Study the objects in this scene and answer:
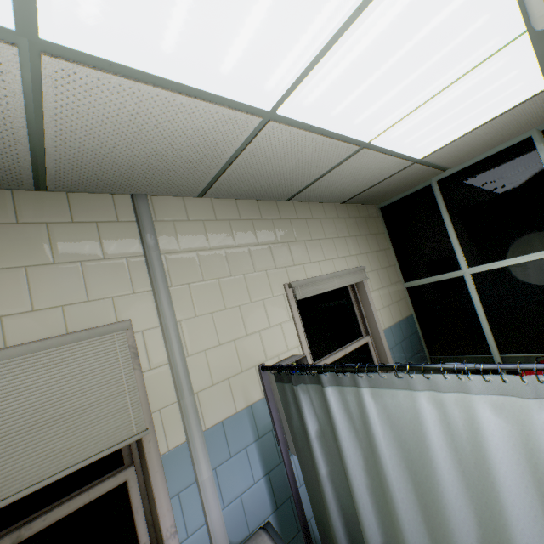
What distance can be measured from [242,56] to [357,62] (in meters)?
0.58

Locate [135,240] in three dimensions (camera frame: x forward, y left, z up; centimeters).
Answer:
(187, 94, 21)

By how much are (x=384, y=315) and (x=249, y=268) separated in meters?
2.08

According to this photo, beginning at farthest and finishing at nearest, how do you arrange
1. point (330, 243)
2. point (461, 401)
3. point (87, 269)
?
point (330, 243)
point (87, 269)
point (461, 401)

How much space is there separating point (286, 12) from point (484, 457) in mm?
1741

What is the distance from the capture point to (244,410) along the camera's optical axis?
2029mm

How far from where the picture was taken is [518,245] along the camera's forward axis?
3.01 metres

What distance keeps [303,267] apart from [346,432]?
5.45 feet

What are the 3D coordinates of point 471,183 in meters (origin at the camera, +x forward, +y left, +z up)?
(3.26, -2.39, 1.06)

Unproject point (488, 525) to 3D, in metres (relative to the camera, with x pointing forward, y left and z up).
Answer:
(1.00, -0.79, -0.93)

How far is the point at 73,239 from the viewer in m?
1.65

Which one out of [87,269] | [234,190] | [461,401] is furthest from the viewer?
[234,190]

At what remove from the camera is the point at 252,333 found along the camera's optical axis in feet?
7.35

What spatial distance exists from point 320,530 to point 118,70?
2579 millimetres

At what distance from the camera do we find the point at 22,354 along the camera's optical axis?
133 centimetres

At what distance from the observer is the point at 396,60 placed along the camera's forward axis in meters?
1.36

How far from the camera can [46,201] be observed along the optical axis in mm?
1618

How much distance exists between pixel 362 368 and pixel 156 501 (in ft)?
4.62

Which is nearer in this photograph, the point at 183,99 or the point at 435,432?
the point at 435,432

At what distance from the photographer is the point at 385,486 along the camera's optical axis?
4.15 feet

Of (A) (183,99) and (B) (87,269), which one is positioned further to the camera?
(B) (87,269)

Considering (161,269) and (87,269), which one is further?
(161,269)

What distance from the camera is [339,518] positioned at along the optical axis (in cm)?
150
